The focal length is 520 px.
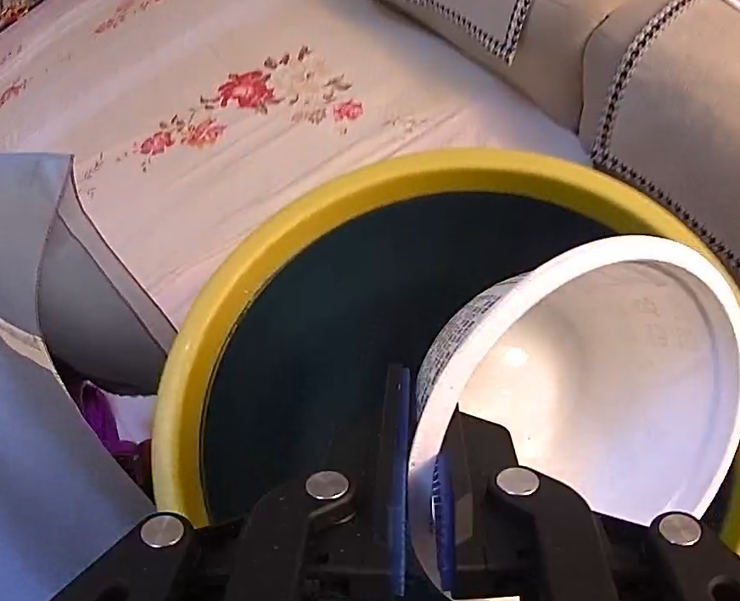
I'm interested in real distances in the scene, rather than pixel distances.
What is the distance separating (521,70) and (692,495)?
30.17 inches

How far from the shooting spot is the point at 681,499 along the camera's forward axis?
4.73 inches

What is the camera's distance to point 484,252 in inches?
9.32

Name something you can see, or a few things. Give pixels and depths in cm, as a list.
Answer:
- flowered mattress (211, 79): 101.8 cm
- white paper bowl (602, 376): 13.4 cm

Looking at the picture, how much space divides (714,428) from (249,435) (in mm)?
172

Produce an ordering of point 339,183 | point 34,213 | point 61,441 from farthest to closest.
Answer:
point 34,213 → point 339,183 → point 61,441

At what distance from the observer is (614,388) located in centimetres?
13.3

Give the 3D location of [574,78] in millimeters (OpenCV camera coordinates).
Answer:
(294, -318, 664)

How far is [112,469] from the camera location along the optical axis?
191 millimetres

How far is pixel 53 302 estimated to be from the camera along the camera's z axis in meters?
0.335

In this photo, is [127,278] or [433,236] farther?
[127,278]

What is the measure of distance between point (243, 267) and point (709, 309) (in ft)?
0.544

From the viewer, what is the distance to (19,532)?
0.425ft

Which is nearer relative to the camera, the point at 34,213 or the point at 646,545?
the point at 646,545

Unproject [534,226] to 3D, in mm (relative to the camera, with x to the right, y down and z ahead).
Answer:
(73, -32, 222)

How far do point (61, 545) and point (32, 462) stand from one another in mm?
34

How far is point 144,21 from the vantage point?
1.210 metres

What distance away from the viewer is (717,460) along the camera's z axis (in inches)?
4.43
